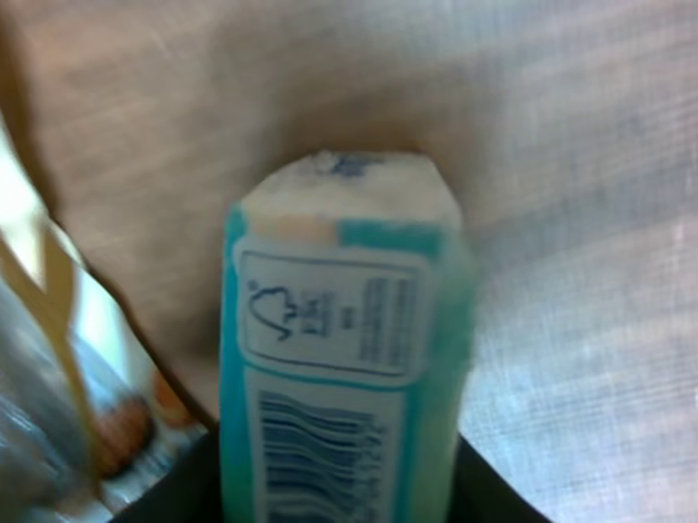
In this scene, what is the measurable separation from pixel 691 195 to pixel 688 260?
1.3cm

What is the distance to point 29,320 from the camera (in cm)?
8.9

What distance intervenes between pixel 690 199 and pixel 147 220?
0.348 ft

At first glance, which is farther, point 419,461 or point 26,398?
point 26,398

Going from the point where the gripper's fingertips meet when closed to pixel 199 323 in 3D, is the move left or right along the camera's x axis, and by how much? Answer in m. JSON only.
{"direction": "left", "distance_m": 0.030}

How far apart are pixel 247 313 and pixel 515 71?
2.50 inches

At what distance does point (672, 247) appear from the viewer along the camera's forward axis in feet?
0.302

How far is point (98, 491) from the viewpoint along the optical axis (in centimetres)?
8.6

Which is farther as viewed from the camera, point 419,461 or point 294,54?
point 294,54

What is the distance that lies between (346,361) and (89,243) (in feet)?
0.236

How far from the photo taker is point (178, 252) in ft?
0.325

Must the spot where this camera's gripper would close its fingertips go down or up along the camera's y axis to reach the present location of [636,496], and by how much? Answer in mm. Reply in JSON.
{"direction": "down", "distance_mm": 21}

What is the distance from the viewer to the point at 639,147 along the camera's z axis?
0.087 metres

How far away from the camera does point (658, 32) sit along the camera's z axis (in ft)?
0.264

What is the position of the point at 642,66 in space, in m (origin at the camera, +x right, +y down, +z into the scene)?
(0.051, -0.034, 0.082)

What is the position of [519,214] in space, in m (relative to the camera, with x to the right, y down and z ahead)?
(0.033, -0.009, 0.092)

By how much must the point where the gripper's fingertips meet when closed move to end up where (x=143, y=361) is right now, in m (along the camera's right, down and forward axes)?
(-0.041, -0.012, 0.006)

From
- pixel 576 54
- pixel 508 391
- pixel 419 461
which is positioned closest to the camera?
pixel 419 461

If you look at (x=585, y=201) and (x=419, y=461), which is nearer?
(x=419, y=461)

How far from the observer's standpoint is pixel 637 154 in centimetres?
8.7

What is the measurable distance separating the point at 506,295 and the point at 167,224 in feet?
0.235

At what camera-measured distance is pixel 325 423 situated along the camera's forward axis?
0.059 m

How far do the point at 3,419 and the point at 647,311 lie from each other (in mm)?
125

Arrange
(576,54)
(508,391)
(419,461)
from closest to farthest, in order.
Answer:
(419,461) < (576,54) < (508,391)

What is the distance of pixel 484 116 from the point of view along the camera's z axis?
3.42 inches

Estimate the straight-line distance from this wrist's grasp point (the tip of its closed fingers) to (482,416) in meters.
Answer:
0.036

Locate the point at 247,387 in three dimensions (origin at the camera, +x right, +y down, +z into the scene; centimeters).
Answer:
(-1.3, 1.6, 6.0)
